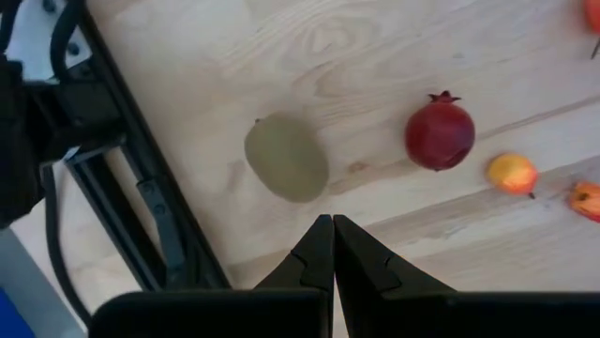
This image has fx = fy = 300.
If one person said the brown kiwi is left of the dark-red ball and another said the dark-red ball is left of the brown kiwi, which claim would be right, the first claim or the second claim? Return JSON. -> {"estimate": "the first claim"}
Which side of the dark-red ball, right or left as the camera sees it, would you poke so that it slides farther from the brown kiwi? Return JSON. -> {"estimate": "left"}
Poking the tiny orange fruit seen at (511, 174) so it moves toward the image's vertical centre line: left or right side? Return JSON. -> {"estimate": "right"}
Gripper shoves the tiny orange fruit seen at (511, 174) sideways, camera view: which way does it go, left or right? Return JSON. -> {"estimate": "right"}
